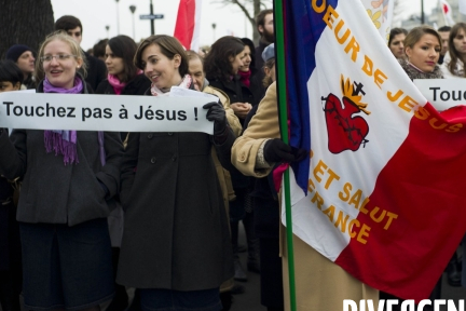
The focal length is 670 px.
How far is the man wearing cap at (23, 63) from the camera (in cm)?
602.3
